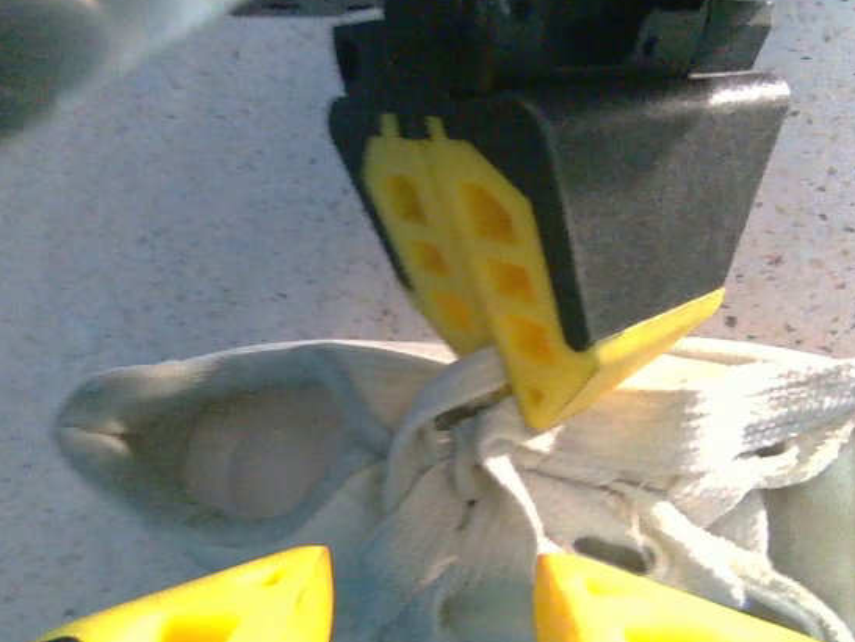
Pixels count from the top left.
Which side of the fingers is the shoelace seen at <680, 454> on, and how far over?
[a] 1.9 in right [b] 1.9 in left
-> [a] 1.9 in right
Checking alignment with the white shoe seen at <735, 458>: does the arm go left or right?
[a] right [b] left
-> [a] right
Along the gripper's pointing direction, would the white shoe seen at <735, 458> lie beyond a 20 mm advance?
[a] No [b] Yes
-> [b] Yes
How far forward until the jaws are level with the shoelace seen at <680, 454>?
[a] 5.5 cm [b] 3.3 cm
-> [b] 3.3 cm
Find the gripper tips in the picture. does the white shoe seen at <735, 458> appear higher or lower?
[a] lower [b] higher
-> [b] higher
